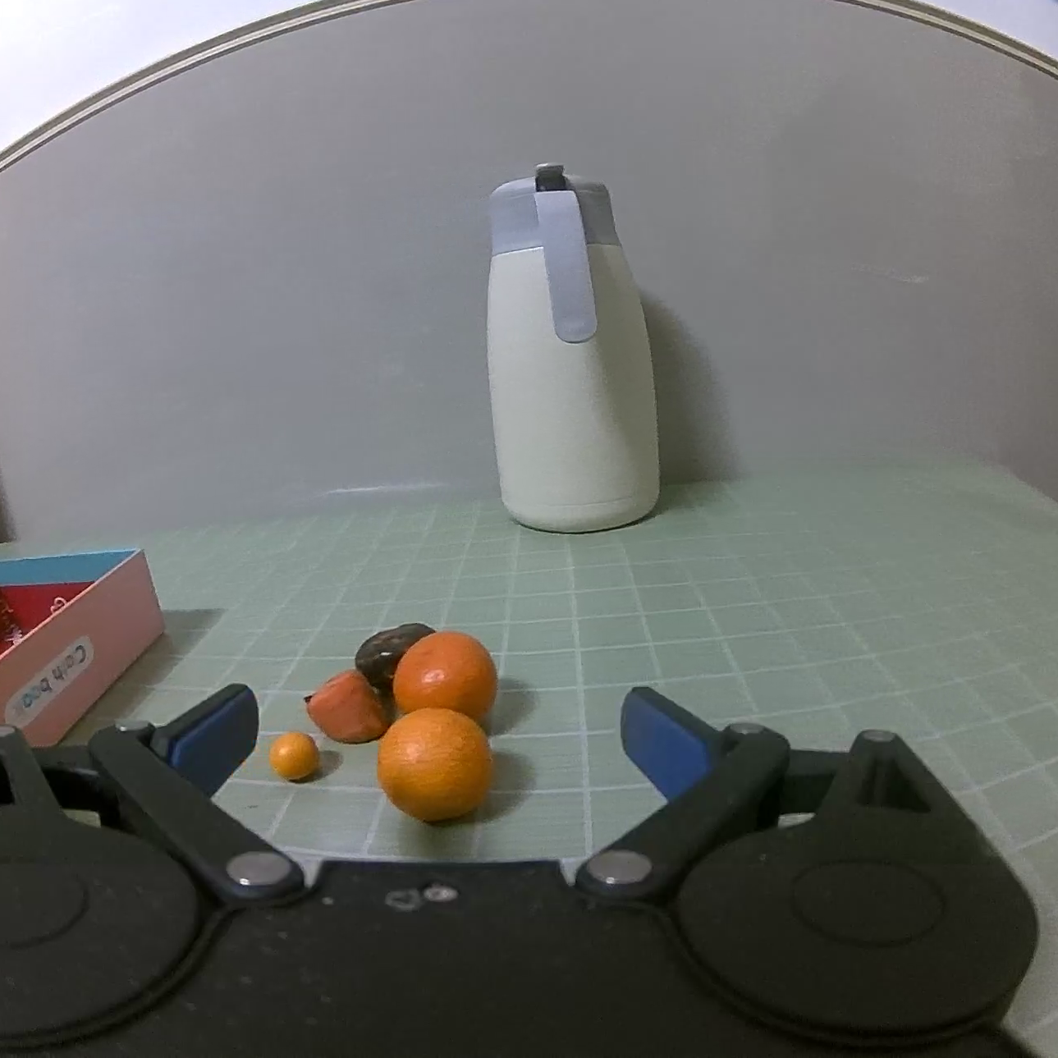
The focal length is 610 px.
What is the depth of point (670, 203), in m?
0.470
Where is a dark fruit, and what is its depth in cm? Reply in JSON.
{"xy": [381, 652], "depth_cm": 27.3}
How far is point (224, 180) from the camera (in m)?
0.531
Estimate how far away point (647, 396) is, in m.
0.433
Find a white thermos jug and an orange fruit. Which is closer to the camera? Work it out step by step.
White thermos jug: at (568, 333), depth ≈ 35.8 cm
Orange fruit: at (449, 670), depth ≈ 23.3 cm
Comparison: 23.3 < 35.8
Closer to the camera: orange fruit
